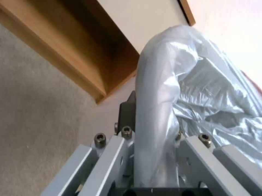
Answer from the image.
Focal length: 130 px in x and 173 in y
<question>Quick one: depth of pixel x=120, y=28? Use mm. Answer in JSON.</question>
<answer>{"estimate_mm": 365}</answer>
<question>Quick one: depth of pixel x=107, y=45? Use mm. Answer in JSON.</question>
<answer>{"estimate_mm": 677}</answer>
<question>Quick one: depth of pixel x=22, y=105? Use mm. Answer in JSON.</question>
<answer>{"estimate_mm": 378}</answer>
